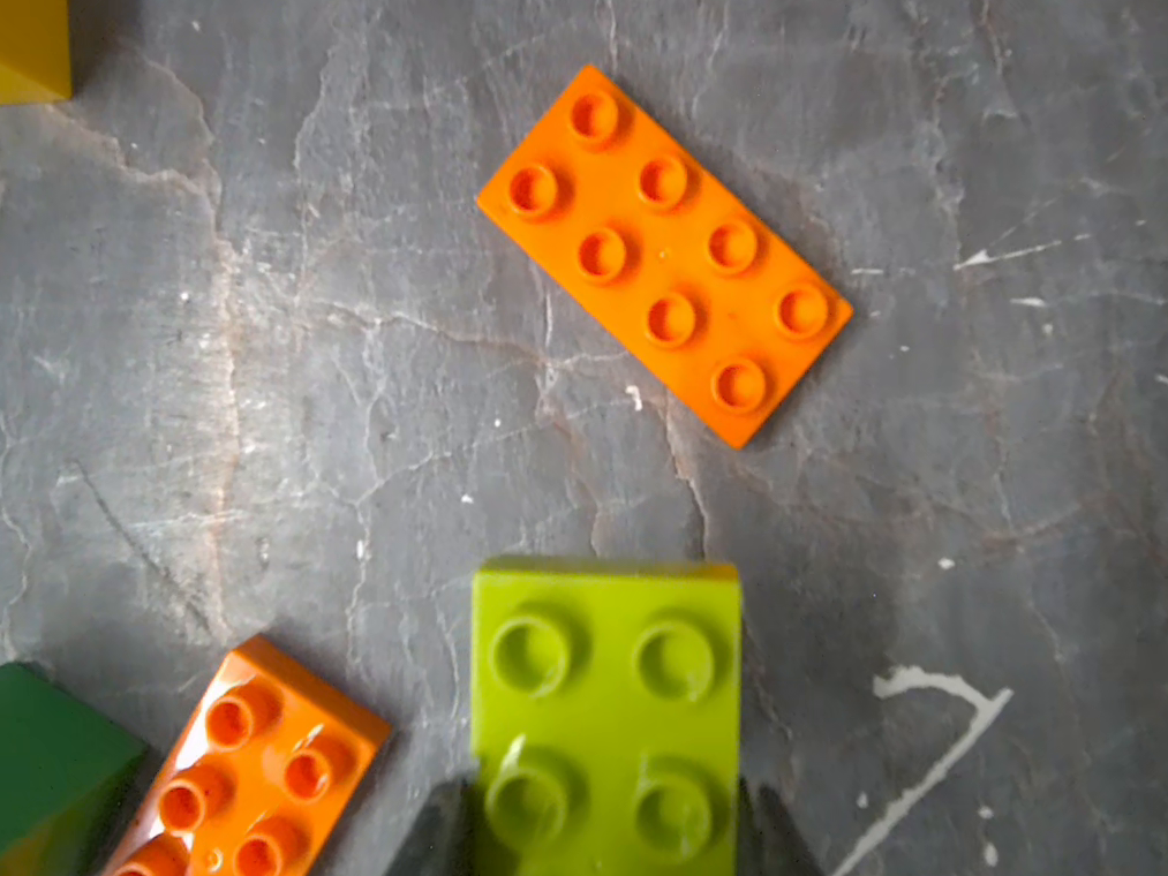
How much is the width of the orange flat brick near (664, 256)?

1.2 in

I need the length of the orange flat brick near (664, 256).

2.5 in

Would you say the lime oblong brick near (604, 679) or the orange flat brick near (664, 256) is farther from the camera?

the orange flat brick

